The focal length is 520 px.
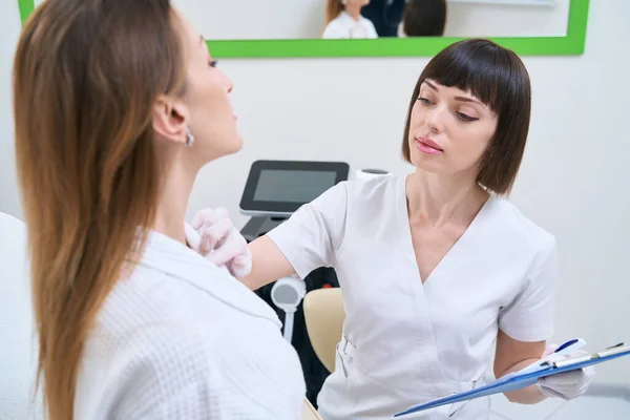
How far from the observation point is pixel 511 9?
5.17 feet

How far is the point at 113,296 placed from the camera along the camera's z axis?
1.70 feet

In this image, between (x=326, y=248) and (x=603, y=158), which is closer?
(x=326, y=248)

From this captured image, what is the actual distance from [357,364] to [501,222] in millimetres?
399

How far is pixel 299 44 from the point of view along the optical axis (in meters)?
1.69

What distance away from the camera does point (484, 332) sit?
98 cm

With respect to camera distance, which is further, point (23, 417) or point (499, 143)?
point (499, 143)

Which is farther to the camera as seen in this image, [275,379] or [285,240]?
[285,240]

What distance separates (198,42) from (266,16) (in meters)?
1.21

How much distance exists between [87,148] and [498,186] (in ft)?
2.50

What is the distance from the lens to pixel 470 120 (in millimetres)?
921

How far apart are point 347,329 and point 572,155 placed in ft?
3.38

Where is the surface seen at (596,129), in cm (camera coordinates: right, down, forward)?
(87, -25, 162)

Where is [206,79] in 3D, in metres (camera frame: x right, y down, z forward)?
(-0.12, -0.15, 0.59)

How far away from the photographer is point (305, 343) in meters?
1.45

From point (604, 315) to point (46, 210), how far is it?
5.96ft

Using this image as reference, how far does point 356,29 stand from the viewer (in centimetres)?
166

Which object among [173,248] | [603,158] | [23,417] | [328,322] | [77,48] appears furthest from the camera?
[603,158]

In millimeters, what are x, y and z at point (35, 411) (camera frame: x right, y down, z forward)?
(-385, 277, 721)

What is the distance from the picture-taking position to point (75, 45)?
47cm

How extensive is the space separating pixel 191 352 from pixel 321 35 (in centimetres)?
138

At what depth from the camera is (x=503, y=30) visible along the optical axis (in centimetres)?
159

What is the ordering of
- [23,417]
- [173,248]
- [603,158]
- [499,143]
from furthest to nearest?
[603,158] > [499,143] > [23,417] > [173,248]
